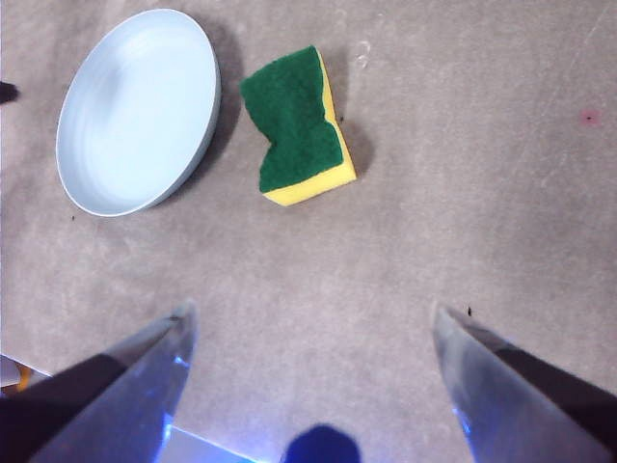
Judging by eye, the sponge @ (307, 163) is 12 inches from the camera.
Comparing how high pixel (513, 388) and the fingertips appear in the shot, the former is lower.
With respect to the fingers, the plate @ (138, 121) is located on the left.
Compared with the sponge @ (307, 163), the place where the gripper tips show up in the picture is lower.
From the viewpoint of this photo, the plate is 17 inches away.
